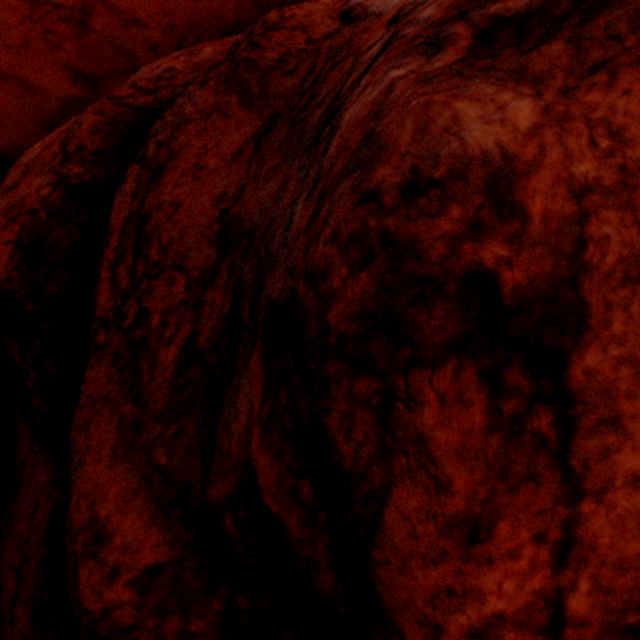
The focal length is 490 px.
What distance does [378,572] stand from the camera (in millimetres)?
1701

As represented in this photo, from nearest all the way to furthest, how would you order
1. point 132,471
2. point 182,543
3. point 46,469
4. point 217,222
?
point 182,543 → point 132,471 → point 217,222 → point 46,469

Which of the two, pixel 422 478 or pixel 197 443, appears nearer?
pixel 422 478

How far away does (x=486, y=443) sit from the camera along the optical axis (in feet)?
5.06

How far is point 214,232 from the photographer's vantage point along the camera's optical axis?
2779 mm

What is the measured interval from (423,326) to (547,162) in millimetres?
624

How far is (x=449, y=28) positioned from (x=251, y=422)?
1.87 metres

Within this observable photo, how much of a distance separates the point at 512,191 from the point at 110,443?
2138 mm

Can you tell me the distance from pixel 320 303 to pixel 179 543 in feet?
4.35

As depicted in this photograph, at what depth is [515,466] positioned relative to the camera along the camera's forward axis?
4.95 feet

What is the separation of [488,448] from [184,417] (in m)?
1.55

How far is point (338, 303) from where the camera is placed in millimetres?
1687

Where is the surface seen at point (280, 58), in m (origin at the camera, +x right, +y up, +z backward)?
(-0.23, 1.58, -3.22)

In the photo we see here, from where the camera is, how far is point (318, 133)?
2184 mm

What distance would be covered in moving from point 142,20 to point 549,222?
6023mm

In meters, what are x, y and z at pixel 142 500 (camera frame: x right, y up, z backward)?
(-0.82, -0.85, -2.25)

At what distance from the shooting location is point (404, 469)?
162cm

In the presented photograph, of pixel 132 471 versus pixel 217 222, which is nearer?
pixel 132 471

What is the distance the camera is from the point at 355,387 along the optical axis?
1715 mm

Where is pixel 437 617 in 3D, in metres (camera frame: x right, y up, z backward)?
(0.40, -1.01, -1.53)

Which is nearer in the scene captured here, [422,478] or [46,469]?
[422,478]

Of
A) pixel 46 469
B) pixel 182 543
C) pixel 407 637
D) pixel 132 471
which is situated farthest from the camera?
pixel 46 469

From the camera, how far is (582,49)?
1.70 metres
